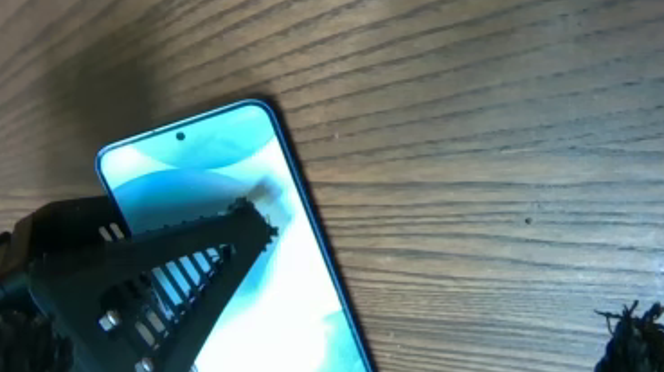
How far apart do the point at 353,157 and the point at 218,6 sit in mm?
78

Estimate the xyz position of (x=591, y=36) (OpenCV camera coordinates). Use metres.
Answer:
(0.075, -0.043, 0.164)

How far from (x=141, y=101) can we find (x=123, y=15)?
40 millimetres

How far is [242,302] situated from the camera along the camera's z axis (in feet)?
0.856

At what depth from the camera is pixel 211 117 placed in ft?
0.737

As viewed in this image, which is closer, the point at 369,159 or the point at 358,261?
the point at 369,159

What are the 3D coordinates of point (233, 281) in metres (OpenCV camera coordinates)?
(-0.036, 0.034, 0.217)

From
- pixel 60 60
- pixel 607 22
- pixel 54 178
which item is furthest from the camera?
pixel 54 178

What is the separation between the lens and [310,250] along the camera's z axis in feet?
0.806

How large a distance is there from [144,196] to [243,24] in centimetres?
8.1

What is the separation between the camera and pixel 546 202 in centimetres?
19.7

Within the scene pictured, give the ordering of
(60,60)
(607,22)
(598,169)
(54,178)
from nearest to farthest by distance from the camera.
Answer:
1. (607,22)
2. (598,169)
3. (60,60)
4. (54,178)

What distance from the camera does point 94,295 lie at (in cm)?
18.5

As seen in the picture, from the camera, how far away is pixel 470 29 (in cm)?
17.9

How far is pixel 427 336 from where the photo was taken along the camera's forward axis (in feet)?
0.833

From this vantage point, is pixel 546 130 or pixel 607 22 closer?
pixel 607 22

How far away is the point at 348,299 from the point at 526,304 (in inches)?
3.09

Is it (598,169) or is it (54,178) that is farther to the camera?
(54,178)

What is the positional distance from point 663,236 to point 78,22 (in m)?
0.250

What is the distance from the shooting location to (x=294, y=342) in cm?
26.5

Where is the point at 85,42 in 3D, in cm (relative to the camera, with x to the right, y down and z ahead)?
(-11.4, -6.7, 26.5)

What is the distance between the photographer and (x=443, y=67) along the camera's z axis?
0.190m

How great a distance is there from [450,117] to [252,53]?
0.081m
